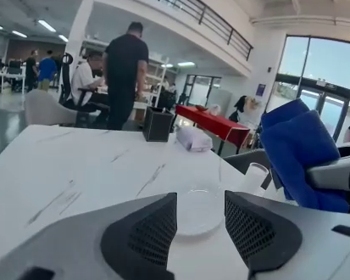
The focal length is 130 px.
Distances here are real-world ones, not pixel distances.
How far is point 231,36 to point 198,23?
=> Around 1.42 m, point to point.
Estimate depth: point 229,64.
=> 3.52 m from the camera.
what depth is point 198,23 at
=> The depth is 2.67 m.
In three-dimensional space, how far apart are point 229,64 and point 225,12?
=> approx 1.85 m
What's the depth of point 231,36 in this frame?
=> Estimated at 3.21 m.
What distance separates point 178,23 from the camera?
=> Point 178,23 sits about 2.36 m away.
